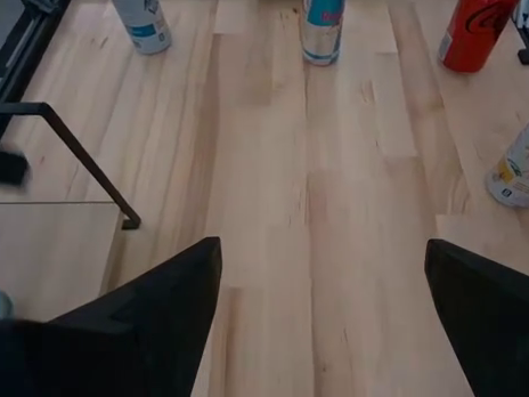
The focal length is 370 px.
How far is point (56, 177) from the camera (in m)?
0.43
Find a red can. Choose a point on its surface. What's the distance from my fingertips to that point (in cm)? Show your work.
Where the fingertips would meet: at (334, 260), depth ≈ 11.0 cm
Red can: at (486, 5), depth ≈ 43.8 cm
Ahead = object depth − fingertip depth = 43.8 − 11.0 = 32.8 cm
Right of the fingertips ≈ 21.3 cm
Down from the fingertips ≈ -24.7 cm
Distance = √(ahead² + right² + down²) = √(32.8² + 21.3² + (-24.7)²) = 46.3 cm
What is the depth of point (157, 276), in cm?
7.6
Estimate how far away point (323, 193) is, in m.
0.42
